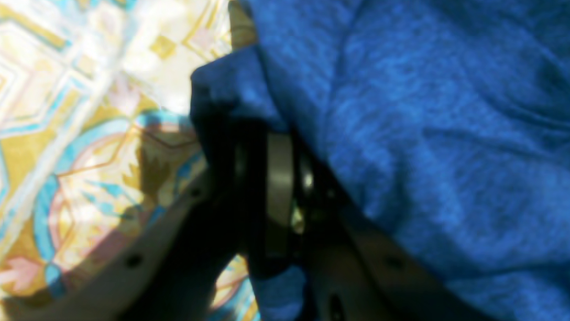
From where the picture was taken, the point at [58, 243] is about 10 centimeters away.
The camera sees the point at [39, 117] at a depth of 10 centimeters.
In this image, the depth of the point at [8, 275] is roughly 10 centimeters.
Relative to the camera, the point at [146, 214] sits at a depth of 11 centimeters.
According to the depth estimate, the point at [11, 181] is 9 centimeters from the camera.
